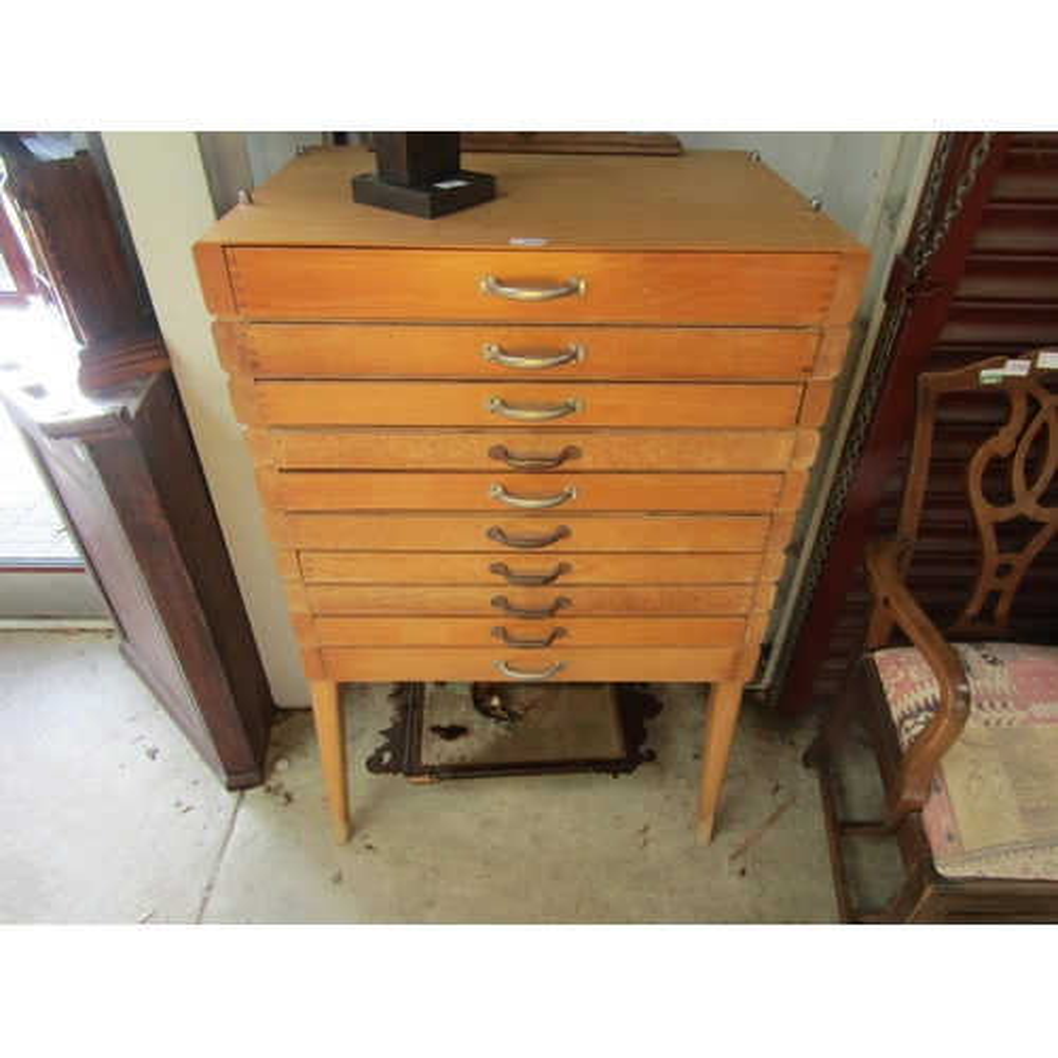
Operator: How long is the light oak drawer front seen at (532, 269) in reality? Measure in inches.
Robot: around 23.0 in
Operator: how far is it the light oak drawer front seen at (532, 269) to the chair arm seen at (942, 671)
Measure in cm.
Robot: around 63.0 cm
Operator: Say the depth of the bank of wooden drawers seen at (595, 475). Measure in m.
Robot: around 1.048 m
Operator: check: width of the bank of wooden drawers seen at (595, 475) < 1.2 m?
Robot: yep
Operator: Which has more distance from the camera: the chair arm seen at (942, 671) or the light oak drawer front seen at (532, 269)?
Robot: the chair arm
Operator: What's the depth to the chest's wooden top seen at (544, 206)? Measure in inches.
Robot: around 39.4 in
